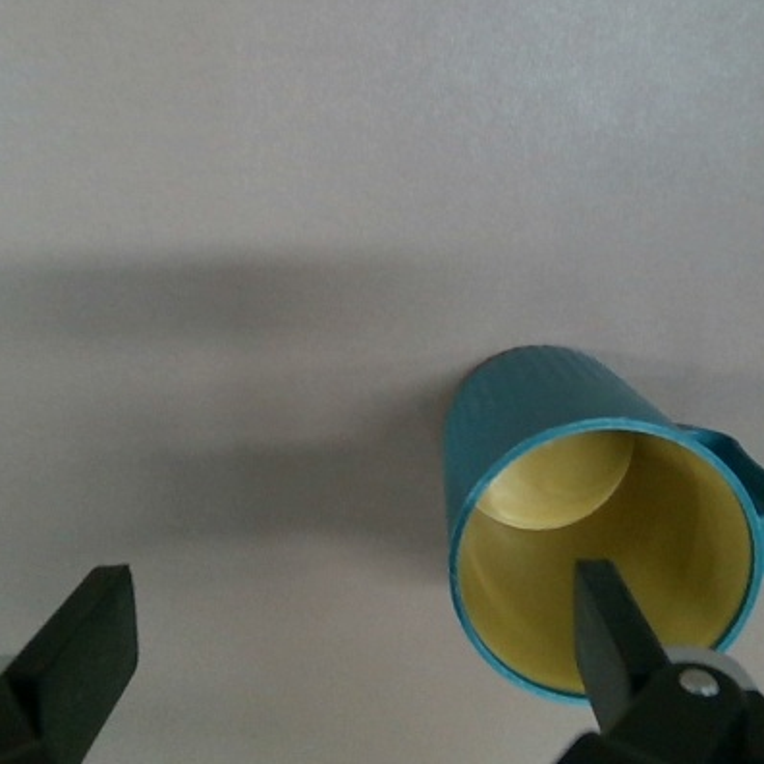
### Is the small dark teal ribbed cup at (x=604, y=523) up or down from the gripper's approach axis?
down

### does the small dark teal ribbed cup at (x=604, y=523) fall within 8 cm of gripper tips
no

